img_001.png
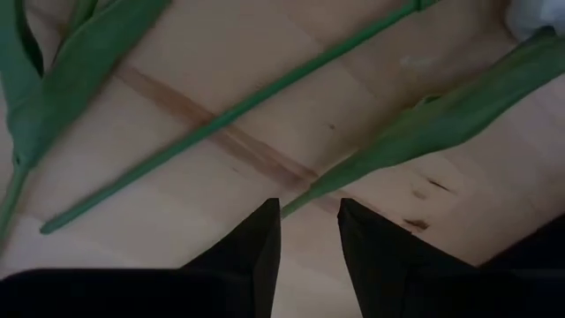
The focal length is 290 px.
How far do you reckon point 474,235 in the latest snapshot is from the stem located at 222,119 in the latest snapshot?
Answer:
Around 0.134 meters.
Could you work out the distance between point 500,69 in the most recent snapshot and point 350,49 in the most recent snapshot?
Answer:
Around 0.047 meters.
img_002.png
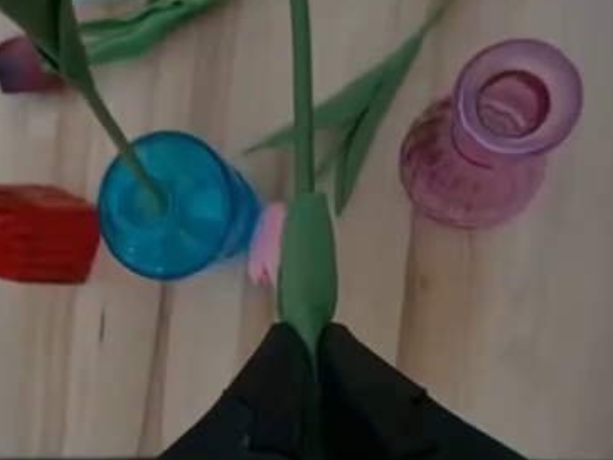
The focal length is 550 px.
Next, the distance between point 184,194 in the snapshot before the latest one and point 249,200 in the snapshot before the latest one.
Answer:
Around 0.028 meters.
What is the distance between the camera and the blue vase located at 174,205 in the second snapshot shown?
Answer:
Around 0.241 meters.
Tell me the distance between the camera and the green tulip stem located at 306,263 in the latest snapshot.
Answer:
Around 0.109 meters.
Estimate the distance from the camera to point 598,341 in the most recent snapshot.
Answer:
Around 0.290 meters.
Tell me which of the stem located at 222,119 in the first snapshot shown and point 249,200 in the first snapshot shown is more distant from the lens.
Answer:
Point 249,200 in the first snapshot shown.
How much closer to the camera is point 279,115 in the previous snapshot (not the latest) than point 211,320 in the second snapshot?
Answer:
0.223 meters.
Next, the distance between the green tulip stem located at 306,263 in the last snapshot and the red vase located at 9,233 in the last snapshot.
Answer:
Around 0.231 meters.
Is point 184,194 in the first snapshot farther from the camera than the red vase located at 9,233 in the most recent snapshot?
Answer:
No.
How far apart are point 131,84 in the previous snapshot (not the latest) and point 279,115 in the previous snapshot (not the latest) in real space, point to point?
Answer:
Around 0.052 meters.
